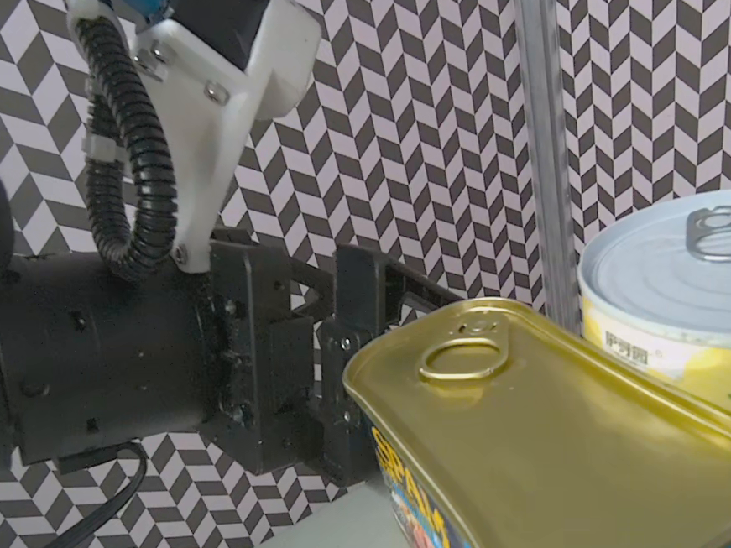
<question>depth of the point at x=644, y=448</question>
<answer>0.100 meters</answer>
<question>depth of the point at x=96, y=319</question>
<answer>0.165 meters</answer>
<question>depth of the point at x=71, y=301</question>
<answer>0.164 meters</answer>
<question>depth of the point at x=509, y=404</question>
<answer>0.119 meters</answer>
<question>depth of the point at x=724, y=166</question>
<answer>0.530 meters</answer>
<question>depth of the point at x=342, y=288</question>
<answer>0.176 meters</answer>
